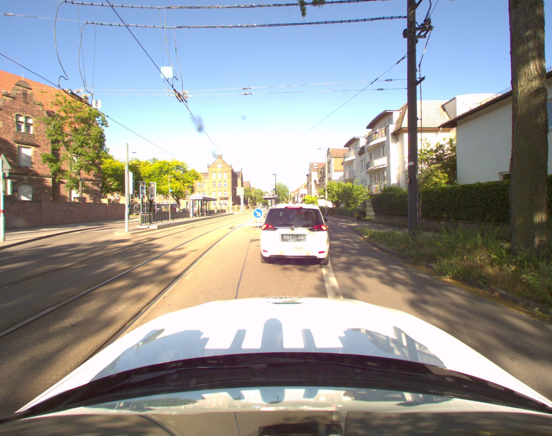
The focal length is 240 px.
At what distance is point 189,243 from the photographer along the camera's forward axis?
35.2 ft

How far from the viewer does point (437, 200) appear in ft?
37.8

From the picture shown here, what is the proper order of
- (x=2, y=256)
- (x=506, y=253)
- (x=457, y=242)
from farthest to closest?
(x=2, y=256) > (x=457, y=242) > (x=506, y=253)

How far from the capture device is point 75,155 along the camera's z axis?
31893 mm

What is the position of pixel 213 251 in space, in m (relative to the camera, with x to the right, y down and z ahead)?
(-2.21, 1.15, 8.73)

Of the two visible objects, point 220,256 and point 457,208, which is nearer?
point 220,256

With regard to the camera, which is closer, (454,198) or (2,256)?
(2,256)

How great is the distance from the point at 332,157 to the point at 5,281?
1917 inches

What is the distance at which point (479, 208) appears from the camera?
9.29 m

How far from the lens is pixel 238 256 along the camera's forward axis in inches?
295

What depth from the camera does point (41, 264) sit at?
7278 mm

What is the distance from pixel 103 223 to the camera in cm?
2549

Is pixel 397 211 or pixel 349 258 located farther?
pixel 397 211

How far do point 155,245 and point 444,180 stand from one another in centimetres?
1773

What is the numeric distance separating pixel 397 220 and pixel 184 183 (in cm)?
4878

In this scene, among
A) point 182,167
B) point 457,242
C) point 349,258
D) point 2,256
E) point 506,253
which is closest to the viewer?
point 506,253

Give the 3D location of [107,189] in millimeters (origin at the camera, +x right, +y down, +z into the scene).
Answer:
(-38981, -6693, 56399)

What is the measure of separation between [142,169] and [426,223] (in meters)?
55.1

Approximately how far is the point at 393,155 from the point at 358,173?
31.7 feet

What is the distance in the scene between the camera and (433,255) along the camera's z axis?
19.6 ft

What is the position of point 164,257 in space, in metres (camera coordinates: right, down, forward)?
(-3.53, 1.21, 7.81)

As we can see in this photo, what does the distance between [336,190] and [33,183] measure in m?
39.1

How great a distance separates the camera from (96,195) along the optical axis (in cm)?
3832
